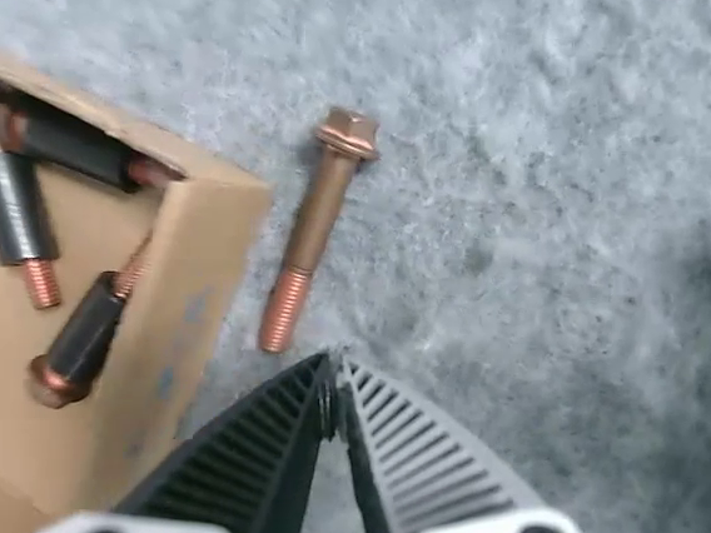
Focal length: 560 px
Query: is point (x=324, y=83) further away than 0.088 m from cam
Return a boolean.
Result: true
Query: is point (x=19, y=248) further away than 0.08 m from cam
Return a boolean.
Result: true
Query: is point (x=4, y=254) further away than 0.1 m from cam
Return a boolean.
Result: true
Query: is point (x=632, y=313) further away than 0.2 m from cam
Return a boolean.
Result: false
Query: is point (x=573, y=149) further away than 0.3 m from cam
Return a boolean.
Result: false
